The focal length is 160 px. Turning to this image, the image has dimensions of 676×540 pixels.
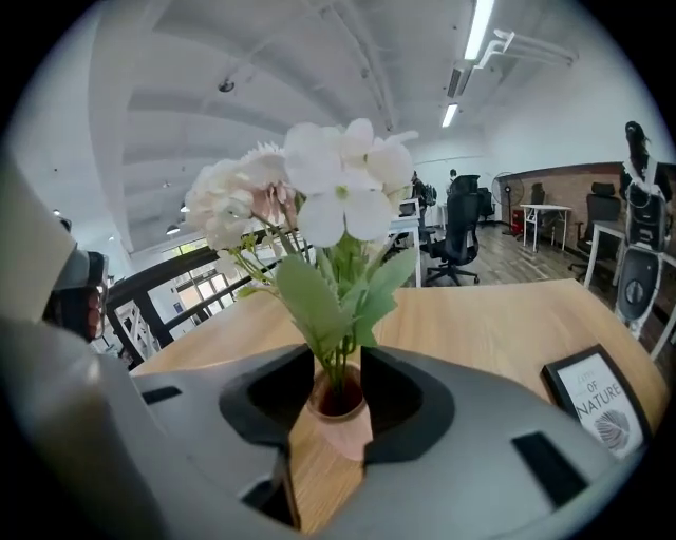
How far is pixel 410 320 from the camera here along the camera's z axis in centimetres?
31.7

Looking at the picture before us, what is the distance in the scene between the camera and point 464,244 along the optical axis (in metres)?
1.26

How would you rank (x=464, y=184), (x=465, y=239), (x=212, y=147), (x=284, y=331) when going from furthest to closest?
1. (x=212, y=147)
2. (x=465, y=239)
3. (x=464, y=184)
4. (x=284, y=331)

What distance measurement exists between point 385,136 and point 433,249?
4.88m

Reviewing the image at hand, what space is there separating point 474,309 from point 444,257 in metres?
1.42

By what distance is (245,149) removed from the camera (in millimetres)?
3484

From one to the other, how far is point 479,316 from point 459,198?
1319mm

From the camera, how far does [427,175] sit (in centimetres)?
409.5

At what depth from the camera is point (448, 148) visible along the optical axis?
3.48 metres

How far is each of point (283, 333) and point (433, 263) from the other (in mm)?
2436

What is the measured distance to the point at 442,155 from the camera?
12.018 feet

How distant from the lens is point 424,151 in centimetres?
384.7

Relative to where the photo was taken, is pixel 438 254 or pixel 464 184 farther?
pixel 438 254

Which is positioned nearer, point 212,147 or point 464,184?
point 464,184

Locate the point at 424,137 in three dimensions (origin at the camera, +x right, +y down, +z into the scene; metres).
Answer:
(2.614, -3.934, 3.661)

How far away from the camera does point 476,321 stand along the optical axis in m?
0.25

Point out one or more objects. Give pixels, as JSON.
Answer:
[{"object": "pink vase", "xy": [341, 412]}]

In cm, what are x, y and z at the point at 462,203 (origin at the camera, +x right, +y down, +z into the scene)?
(107.1, -55.7, 111.0)
